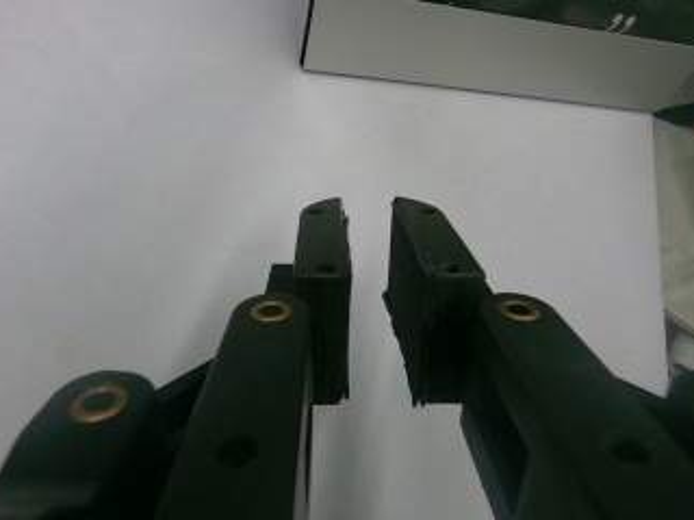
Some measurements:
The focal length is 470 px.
Let me know whether the silver box seen at (495, 55) is farther from the camera than 3 inches. Write 1 for yes and 0 for no. 1
Please report the distance between the lens and the spot at pixel (510, 206). 6.5 inches
How far does the camera sit from the spot at pixel (504, 269)? 5.9 inches
Find the depth of the spot at pixel (5, 202). 4.8 inches
From this vantage point, how far off is the spot at pixel (595, 161)? 7.4 inches
